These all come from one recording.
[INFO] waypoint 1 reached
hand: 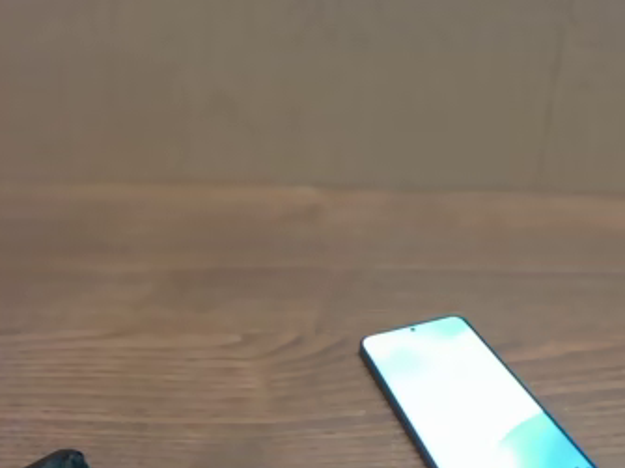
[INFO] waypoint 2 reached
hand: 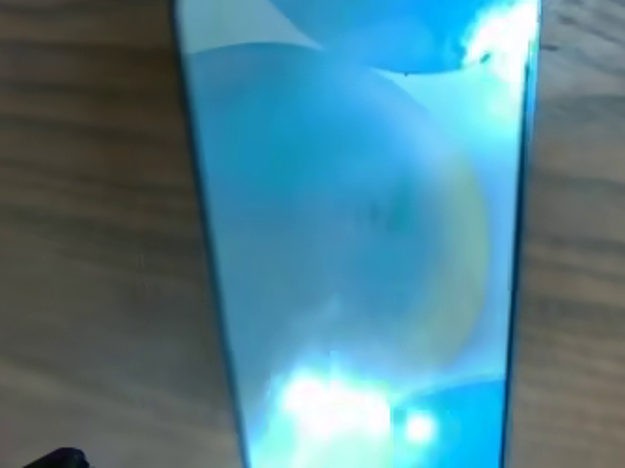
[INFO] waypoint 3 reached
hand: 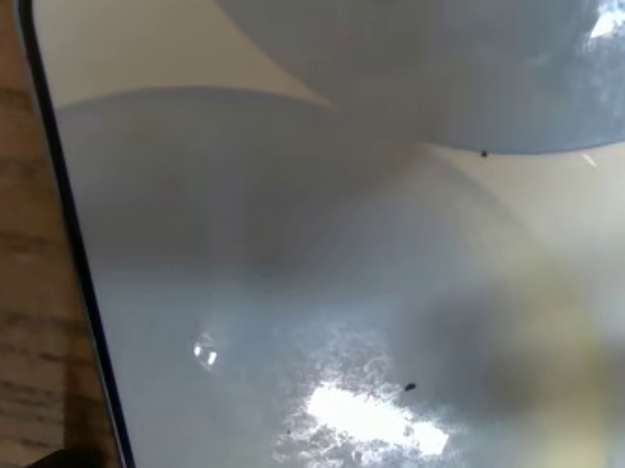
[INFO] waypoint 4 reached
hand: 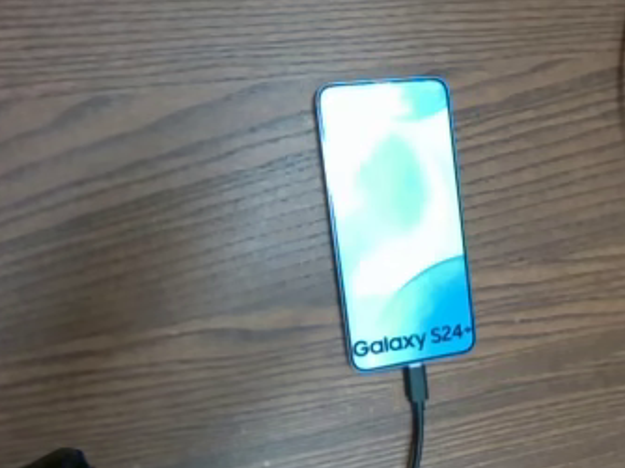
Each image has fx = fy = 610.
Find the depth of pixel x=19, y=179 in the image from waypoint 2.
15.5 centimetres
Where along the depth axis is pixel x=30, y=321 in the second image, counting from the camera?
17.0 centimetres
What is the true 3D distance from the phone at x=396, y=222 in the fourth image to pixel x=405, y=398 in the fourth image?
10.2 centimetres
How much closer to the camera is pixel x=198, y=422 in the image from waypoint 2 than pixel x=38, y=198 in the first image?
44.3 centimetres
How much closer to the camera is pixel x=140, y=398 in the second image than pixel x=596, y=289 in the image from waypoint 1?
25.2 centimetres
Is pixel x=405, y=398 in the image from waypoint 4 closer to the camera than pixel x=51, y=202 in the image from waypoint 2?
no
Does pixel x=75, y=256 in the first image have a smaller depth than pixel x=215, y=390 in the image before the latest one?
no
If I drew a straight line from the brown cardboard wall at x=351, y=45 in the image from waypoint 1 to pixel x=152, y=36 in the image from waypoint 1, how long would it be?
18.3 centimetres
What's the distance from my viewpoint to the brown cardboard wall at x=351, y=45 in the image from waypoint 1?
57.0 centimetres
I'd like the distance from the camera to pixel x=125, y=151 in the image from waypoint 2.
14.9 centimetres
